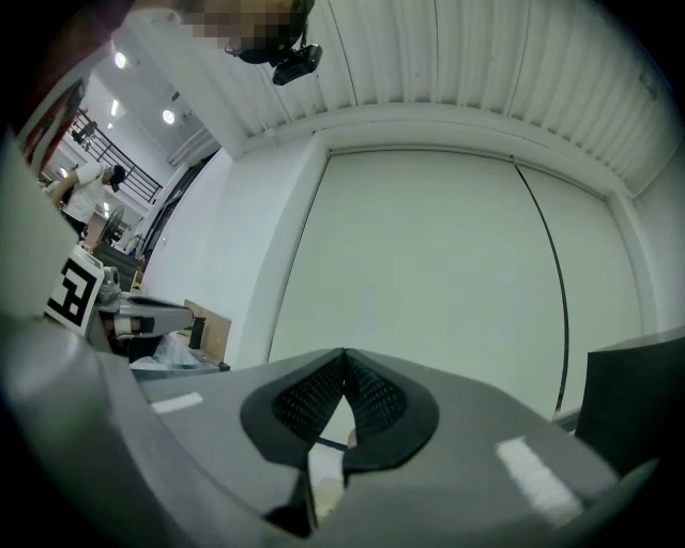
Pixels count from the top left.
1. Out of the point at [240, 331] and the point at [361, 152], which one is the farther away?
the point at [361, 152]
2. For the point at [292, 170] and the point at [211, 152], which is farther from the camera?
the point at [211, 152]
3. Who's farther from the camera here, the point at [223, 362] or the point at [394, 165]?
the point at [394, 165]
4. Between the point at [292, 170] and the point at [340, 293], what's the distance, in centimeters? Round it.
around 95 centimeters
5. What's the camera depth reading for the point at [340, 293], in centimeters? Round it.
around 84 centimeters
